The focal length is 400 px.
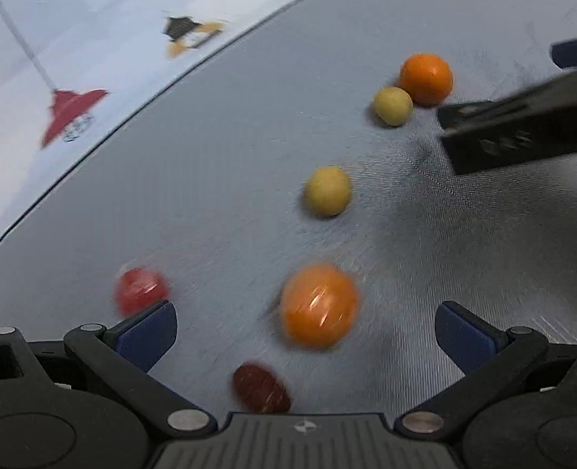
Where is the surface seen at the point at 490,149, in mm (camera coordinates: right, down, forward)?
(79, -33, 139)

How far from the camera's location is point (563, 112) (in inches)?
4.28

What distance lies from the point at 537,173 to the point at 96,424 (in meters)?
0.24

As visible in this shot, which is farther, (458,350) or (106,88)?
(106,88)

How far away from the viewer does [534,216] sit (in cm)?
18.8

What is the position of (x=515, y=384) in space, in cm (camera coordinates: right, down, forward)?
(4.8, 3.3, 7.1)

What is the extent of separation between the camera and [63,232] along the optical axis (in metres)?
0.26

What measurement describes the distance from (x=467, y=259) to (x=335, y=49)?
0.622ft

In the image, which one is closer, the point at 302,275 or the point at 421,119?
the point at 302,275

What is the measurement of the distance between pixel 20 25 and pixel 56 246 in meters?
0.23

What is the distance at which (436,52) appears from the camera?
10.23 inches

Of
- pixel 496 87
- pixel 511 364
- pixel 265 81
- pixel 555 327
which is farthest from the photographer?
pixel 265 81

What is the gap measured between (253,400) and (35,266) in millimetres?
192

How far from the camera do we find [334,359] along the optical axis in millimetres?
181

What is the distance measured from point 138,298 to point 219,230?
62 mm

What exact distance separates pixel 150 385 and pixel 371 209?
0.538ft

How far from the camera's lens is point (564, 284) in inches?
6.56

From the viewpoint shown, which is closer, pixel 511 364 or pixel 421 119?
pixel 511 364

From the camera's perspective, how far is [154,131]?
0.923 ft

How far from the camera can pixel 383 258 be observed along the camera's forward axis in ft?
0.66

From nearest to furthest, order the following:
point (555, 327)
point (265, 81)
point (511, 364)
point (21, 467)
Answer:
point (21, 467) < point (511, 364) < point (555, 327) < point (265, 81)

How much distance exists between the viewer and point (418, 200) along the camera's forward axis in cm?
21.1

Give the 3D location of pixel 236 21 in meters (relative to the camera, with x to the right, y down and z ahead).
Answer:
(-0.049, -0.193, 0.325)
